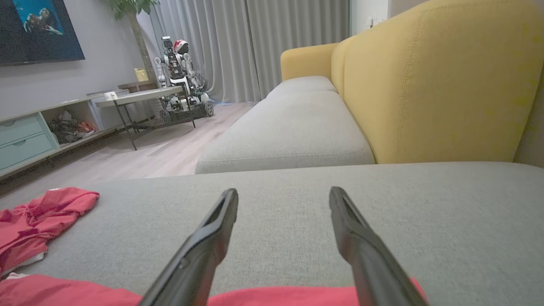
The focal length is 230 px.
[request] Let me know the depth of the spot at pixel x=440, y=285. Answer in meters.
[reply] 0.192 metres
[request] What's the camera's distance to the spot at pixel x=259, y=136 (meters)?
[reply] 0.766 metres
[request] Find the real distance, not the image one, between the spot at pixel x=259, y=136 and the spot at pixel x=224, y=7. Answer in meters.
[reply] 3.508 metres
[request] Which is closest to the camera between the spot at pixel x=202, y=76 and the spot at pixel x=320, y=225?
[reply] the spot at pixel x=320, y=225
